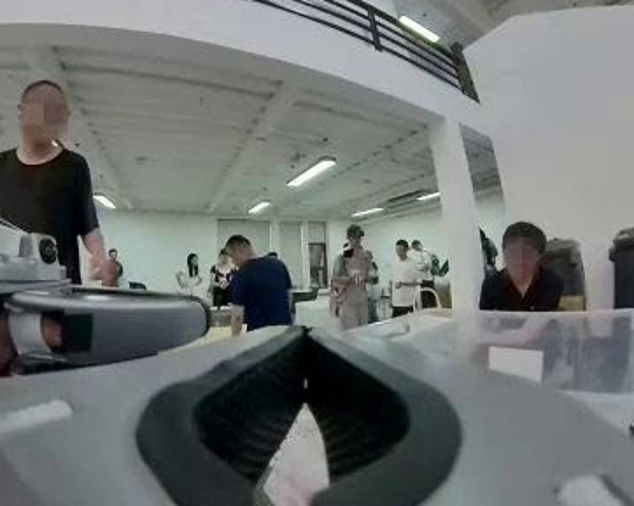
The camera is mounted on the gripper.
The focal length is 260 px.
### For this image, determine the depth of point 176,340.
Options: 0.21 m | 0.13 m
0.13 m

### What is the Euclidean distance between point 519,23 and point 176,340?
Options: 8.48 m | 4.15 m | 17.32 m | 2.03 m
4.15 m

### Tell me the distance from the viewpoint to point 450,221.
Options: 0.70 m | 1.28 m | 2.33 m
2.33 m

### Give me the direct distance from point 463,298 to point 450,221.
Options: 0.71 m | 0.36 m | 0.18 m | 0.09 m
0.71 m

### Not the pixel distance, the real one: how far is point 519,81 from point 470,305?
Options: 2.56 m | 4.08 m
2.56 m

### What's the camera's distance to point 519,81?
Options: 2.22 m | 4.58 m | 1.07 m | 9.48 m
2.22 m

